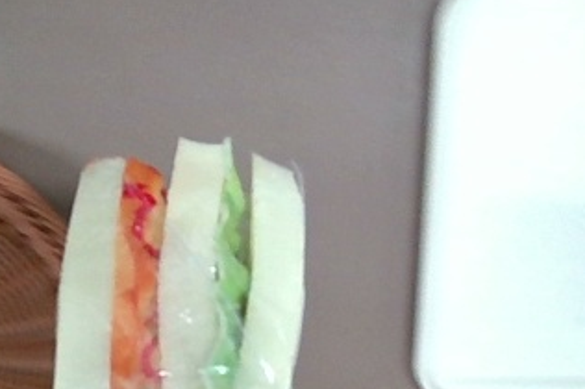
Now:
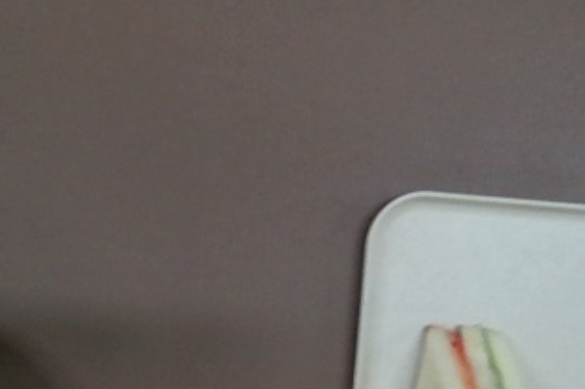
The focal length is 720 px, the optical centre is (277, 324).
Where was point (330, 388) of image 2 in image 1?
[401, 187]
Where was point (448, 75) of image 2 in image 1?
out of view
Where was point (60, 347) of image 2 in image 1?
hidden
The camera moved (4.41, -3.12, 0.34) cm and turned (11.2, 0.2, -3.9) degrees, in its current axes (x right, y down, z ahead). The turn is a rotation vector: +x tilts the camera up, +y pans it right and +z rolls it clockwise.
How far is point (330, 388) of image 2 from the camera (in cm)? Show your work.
In image 1: (401, 187)
Lens distortion: small
Corrected for the turn = (401, 187) rotated by (-11.2, -0.2, 3.9) degrees = (401, 338)
Parallax in x = 401 - 330 = 71 px
Pixels from centre = 401 - 277 = 124 px
Depth = (focal length * move right - pixels from centre * move ahead) / parallax = (720 * 4.41 - 124 * 0.34) / 71 = (3175.2 - 42.16) / 71 = 3133.04 / 71 = 44.1 cm
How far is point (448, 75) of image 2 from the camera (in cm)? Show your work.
In image 1: out of view, so can't triangulate
Depth by eye: about 42.9 cm
